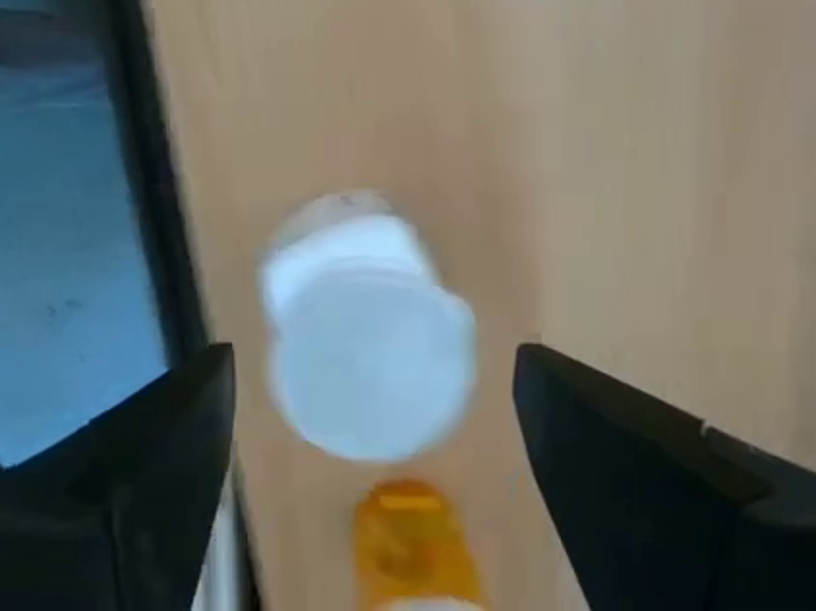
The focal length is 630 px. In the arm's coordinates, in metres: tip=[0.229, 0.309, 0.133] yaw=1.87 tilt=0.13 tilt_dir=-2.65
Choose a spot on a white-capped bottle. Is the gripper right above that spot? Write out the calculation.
White-capped bottle: pixel (364, 345)
Going straight down, the gripper lands at: (383, 345)
Gap right in the picture: about -0.003 m
Gap up in the picture: about 0.000 m
Picture right, in the arm's axes = (cos(yaw), sin(yaw)) = (cos(1.87), sin(1.87)) = (-0.295, 0.956)
Picture up, in the arm's axes = (-sin(yaw), cos(yaw)) = (-0.956, -0.295)
Move = gap right * picture right + gap up * picture up = -0.003 * (-0.295, 0.956) + 0.000 * (-0.956, -0.295) = (0.001, -0.003) m
Target = tip + move = (0.229, 0.309) + (0.001, -0.003) = (0.230, 0.306) m
Length of the move = sqrt(0.001^2 + (-0.003)^2) = 0.003 m
Lined up (within 0.02 m)? 0.003 < 0.02, so yes
